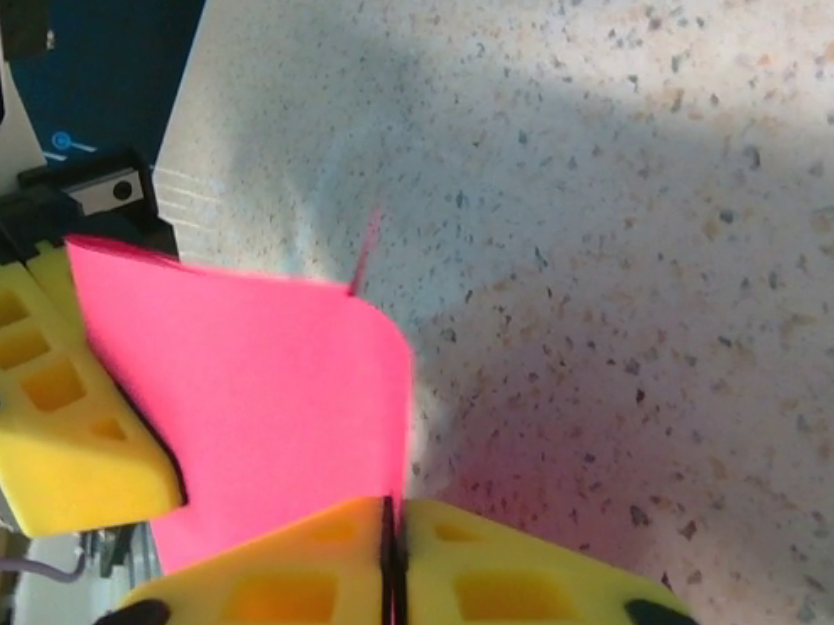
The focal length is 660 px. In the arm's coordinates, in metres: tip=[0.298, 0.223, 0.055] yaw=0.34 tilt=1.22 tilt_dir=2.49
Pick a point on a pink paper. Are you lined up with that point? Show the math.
Pink paper: at (270, 380)
Going straight down, the gripper lands at: (626, 542)
Gap right in the image ≈ -0.013 m
Gap up in the image ≈ 0.024 m
Image right, in the arm's axes = (cos(yaw), sin(yaw)) = (cos(0.34), sin(0.34)) = (0.943, 0.333)
Image up, in the arm's axes = (-sin(yaw), cos(yaw)) = (-0.333, 0.943)
Move = gap right × image right + gap up × image up = -0.013 × (0.943, 0.333) + 0.024 × (-0.333, 0.943) = (-0.020, 0.018) m
Target = tip + move = (0.298, 0.223) + (-0.020, 0.018) = (0.278, 0.241) m
Distance to move = √((-0.020)² + 0.018²) = 0.027 m
Lined up (within 0.02 m)? 0.027 ≥ 0.02, so no
